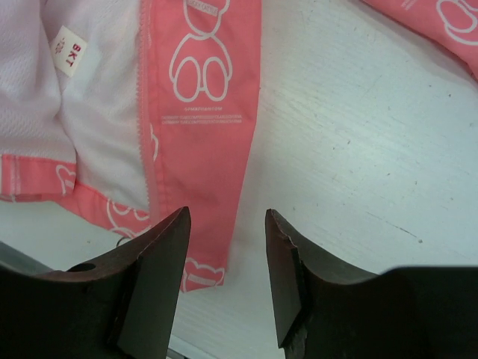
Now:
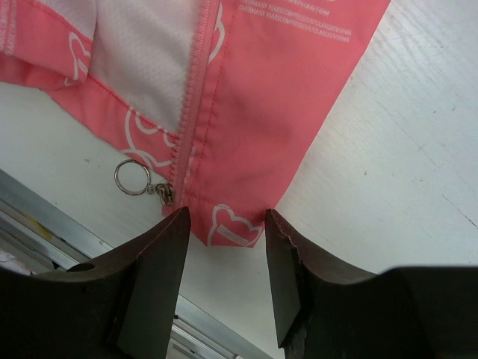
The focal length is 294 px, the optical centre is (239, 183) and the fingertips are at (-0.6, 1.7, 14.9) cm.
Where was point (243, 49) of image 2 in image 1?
[172, 147]
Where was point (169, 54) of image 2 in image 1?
[125, 161]
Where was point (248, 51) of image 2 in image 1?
[175, 148]
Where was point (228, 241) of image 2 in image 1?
[199, 285]
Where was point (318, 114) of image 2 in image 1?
[237, 177]
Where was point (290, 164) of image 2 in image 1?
[227, 218]
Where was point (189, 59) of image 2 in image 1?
[141, 162]
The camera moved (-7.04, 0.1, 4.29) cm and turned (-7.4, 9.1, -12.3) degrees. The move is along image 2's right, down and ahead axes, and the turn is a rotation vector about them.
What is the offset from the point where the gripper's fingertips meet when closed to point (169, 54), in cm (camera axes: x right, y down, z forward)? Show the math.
In image 1: (125, 161)
Lens distortion: small
Without the rotation = (125, 161) rotated by (7.4, -9.1, 12.3) degrees = (76, 87)
Shift in x = 76 - 169 = -93 px
Pixels from centre = 76 - 239 = -163 px
Depth = (focal length * move right - pixels from centre * move ahead) / shift = (294 * (-7.04) - (-163) * 4.29) / (-93) = (-2069.76 - (-699.27)) / (-93) = -1370.49 / (-93) = 14.7 cm
Right of the camera = (x - centre x) * depth / focal length = (169 - 239) * 14.7 / 294 = -3.5 cm
Down from the camera = (y - centre y) * depth / focal length = (54 - 183) * 14.7 / 294 = -6.5 cm
Offset = (right, down, depth) - fingertips = (-3.5, -6.5, 14.7) - (-0.6, 1.7, 14.9) = (-2.9, -8.2, -0.2) cm
Between the fingers? no
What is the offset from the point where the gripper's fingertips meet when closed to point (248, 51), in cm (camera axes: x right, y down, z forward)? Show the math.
In image 1: (175, 148)
Lens distortion: small
Without the rotation = (175, 148) rotated by (7.4, -9.1, 12.3) degrees = (136, 87)
Shift in x = 136 - 248 = -112 px
Pixels from centre = 136 - 239 = -103 px
Depth = (focal length * move right - pixels from centre * move ahead) / shift = (294 * (-7.04) - (-103) * 4.29) / (-112) = (-2069.76 - (-441.87)) / (-112) = -1627.89 / (-112) = 14.5 cm
Right of the camera = (x - centre x) * depth / focal length = (248 - 239) * 14.5 / 294 = 0.4 cm
Down from the camera = (y - centre y) * depth / focal length = (51 - 183) * 14.5 / 294 = -6.5 cm
Offset = (right, down, depth) - fingertips = (0.4, -6.5, 14.5) - (-0.6, 1.7, 14.9) = (1.0, -8.2, -0.4) cm
Between the fingers? no
